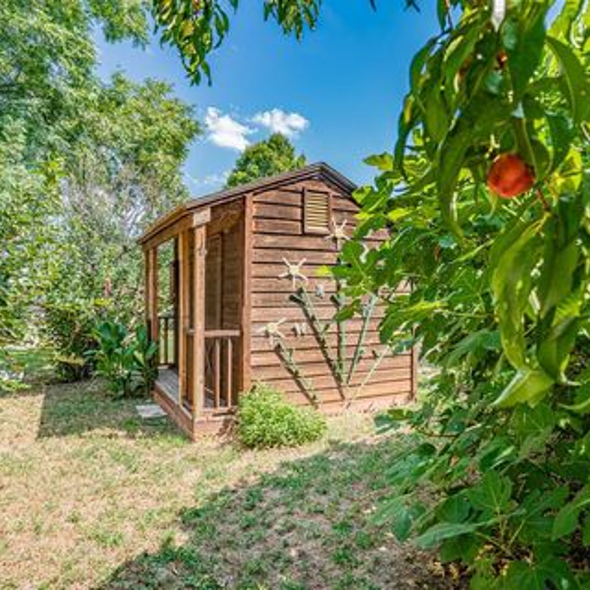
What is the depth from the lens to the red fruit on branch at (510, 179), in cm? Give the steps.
Edges: (486, 176), (534, 176)
Physical size across the line of sight: about 4.2 cm
Size in the image = 534 - 486 = 48 px
Focal length: about 500 px
Distance = focal length * physical size / size in the image = 500 * 4.2 / 48 = 43.8 cm
